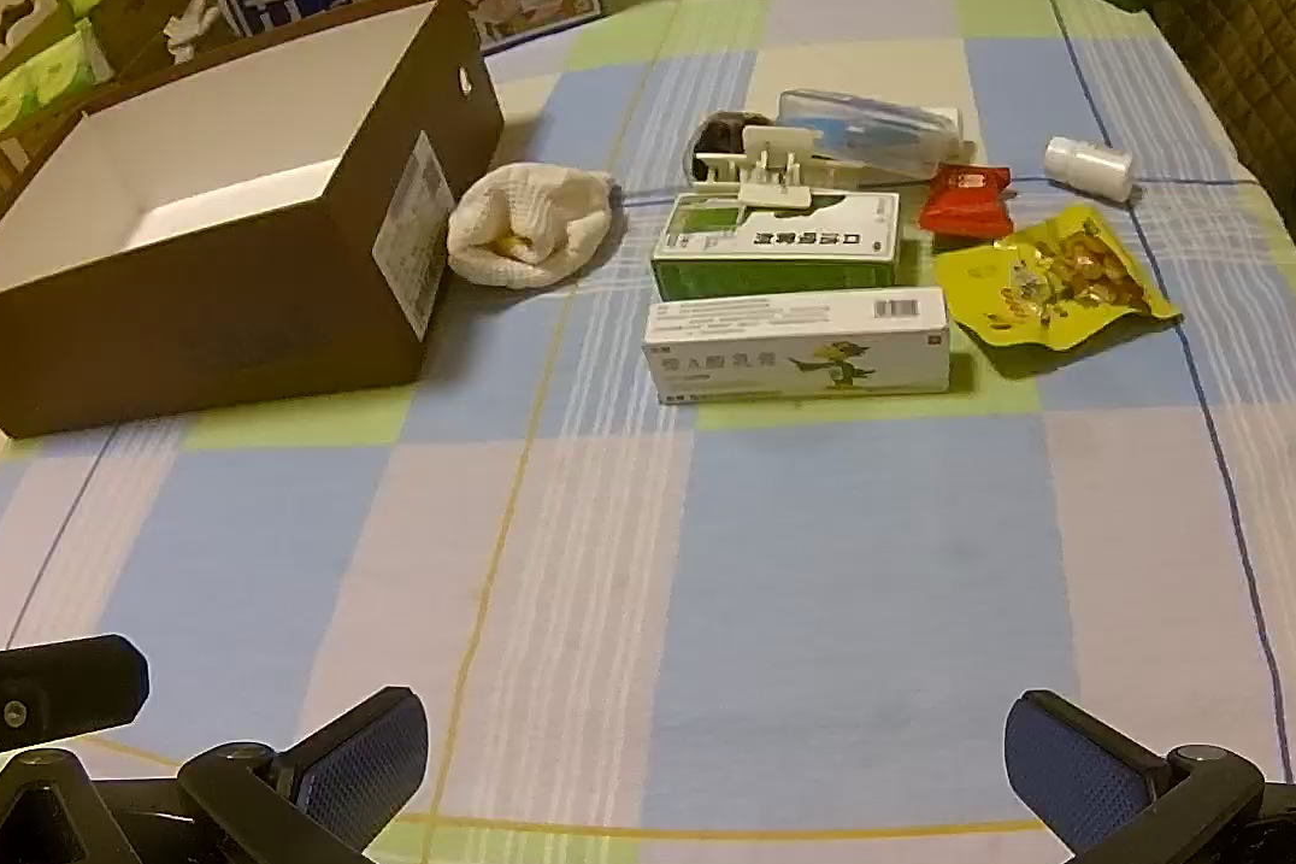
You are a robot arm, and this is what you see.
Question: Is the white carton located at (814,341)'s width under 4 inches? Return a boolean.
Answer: true

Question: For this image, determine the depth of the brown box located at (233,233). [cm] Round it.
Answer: around 35 centimeters

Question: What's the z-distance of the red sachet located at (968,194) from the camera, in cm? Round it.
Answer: around 43 centimeters

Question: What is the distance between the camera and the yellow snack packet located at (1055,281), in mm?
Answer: around 388 millimeters

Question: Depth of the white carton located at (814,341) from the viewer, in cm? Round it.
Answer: around 36 centimeters

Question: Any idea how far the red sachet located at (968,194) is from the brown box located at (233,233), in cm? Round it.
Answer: around 35 centimeters

